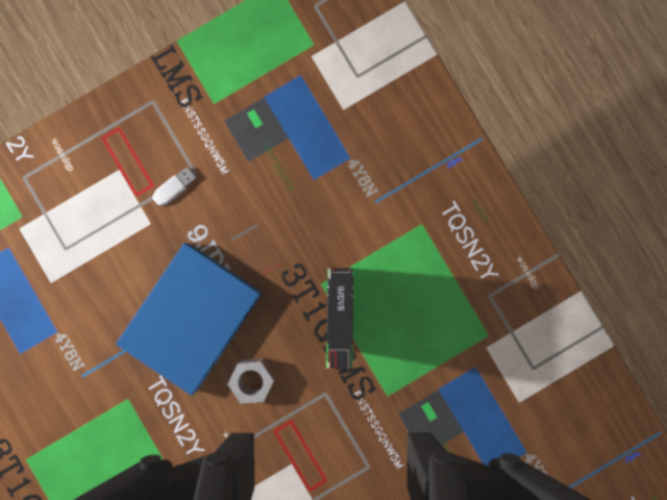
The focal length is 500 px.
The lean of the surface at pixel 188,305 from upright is 90°.
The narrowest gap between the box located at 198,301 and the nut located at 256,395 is 1.6 centimeters.
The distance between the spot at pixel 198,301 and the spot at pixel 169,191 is 9.6 centimeters.
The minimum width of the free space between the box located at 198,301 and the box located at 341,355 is 5.5 centimeters.
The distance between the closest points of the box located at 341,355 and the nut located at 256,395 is 5.0 centimeters.
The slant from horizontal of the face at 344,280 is 0°.
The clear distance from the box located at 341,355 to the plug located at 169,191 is 13.4 centimeters.
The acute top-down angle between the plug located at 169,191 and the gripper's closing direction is 39°.
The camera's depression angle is 89°.
